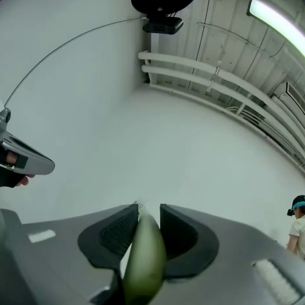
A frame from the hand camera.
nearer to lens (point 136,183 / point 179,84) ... point 136,183
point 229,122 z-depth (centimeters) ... 114.0
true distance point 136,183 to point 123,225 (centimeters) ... 69.8
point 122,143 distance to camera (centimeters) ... 90.4
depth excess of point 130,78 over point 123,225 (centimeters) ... 104.8
